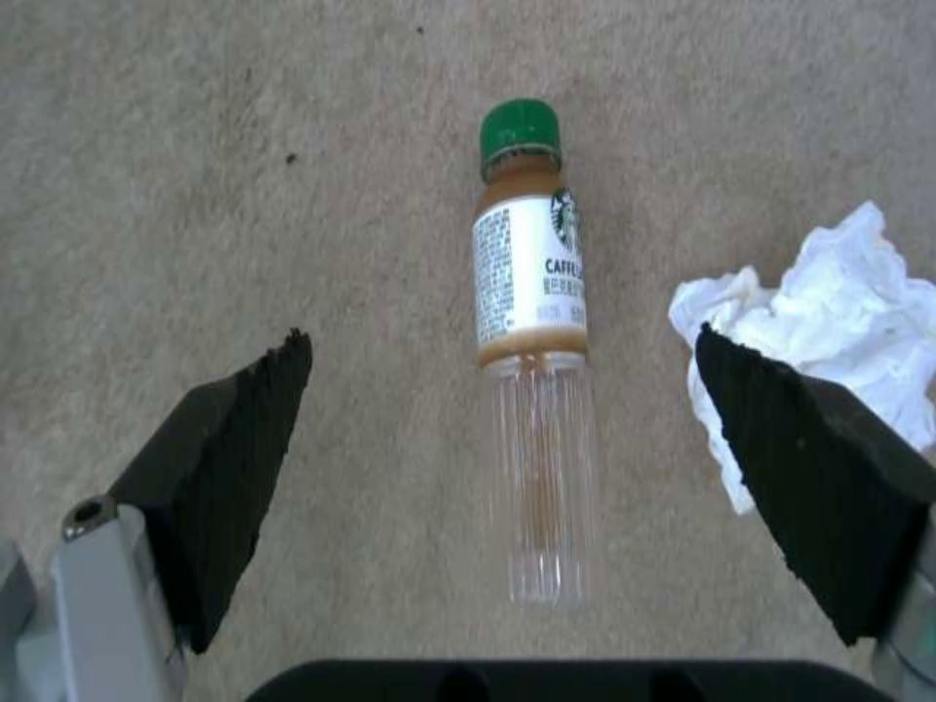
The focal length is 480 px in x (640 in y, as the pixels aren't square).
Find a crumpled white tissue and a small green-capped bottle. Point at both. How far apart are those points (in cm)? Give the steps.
Crumpled white tissue: pixel (838, 312), depth ~ 20.5 cm
Small green-capped bottle: pixel (531, 370), depth ~ 20.7 cm
Difference in the image plane ~ 13.4 cm
Depth difference = 20.7 - 20.5 = 0.2 cm
Distance = sqrt(difference in the image plane**2 + depth difference**2) = sqrt(13.4**2 + 0.2**2) = 13.4 cm
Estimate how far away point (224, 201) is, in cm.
27.1
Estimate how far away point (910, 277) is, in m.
0.231
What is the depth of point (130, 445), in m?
0.260
